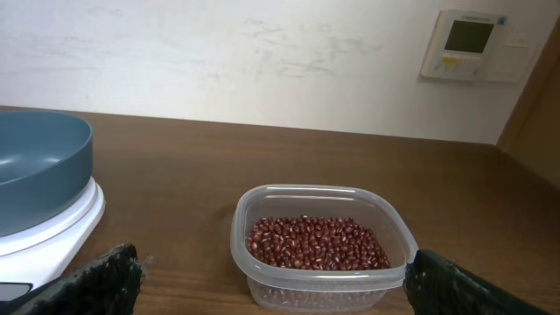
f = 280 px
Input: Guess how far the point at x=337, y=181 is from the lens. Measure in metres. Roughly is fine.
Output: 0.46 m
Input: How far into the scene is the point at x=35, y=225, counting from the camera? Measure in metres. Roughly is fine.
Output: 0.26 m
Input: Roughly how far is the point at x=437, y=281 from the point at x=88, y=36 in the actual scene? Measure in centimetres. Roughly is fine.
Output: 65 cm
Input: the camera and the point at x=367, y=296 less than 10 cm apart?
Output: No
